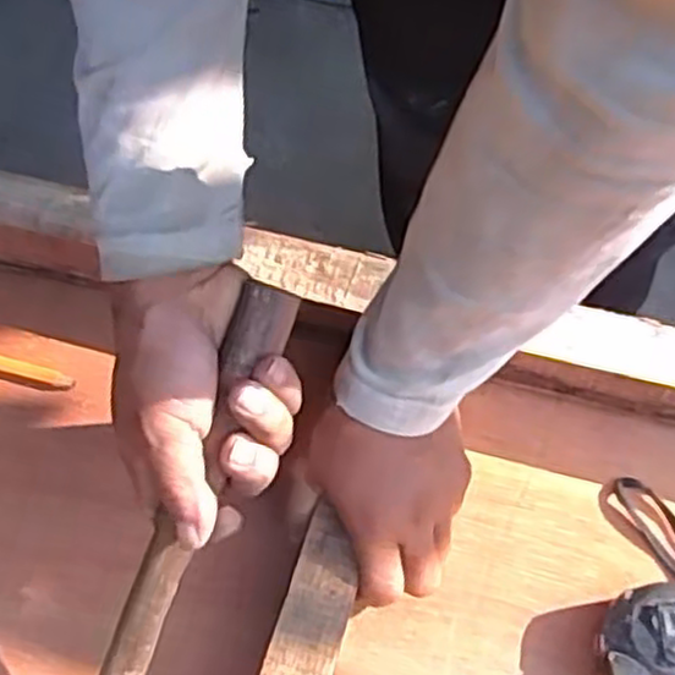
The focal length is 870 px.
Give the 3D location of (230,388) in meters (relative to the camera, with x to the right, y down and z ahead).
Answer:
(-0.051, 0.024, 0.410)

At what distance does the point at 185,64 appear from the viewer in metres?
0.391

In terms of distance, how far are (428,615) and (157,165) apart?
30.3cm

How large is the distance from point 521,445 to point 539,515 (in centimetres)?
4.8

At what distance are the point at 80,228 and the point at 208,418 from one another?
0.227 m

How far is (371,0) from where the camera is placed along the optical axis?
27.68 inches

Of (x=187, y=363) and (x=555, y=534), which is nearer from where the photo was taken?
(x=187, y=363)

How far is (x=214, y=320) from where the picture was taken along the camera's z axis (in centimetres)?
41.3

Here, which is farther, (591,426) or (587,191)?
(591,426)

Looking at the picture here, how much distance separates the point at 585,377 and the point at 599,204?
0.720 ft

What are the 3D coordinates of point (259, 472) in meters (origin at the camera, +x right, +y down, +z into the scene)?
(-0.038, 0.066, 0.416)

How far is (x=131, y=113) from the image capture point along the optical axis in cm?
38.7

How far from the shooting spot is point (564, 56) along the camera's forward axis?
11.61 inches

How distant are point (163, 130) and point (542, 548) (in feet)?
1.087

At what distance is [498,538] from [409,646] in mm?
87

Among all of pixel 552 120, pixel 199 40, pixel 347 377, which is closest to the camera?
pixel 552 120

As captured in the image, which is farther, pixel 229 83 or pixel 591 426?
pixel 591 426

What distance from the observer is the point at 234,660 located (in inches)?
19.53

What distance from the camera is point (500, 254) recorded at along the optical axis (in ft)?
1.209

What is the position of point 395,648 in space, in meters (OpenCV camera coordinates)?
(0.034, 0.184, 0.503)

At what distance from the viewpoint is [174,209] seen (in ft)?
1.319

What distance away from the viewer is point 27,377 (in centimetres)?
58.8

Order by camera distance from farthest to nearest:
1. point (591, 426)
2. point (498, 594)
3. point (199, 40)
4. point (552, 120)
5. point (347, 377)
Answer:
point (591, 426)
point (498, 594)
point (347, 377)
point (199, 40)
point (552, 120)
